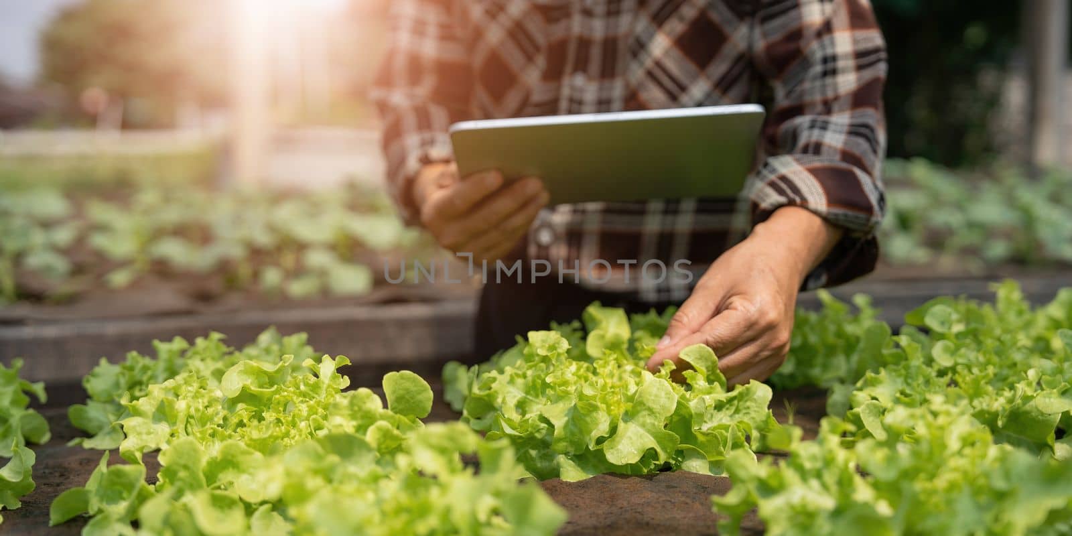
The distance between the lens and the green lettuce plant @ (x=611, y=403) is 79.5 centimetres.
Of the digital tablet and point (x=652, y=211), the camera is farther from point (x=652, y=211).
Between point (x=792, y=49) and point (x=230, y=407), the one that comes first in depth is point (x=230, y=407).
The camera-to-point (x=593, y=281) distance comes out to 119.0 centimetres.
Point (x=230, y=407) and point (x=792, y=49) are 54.1 centimetres apart.
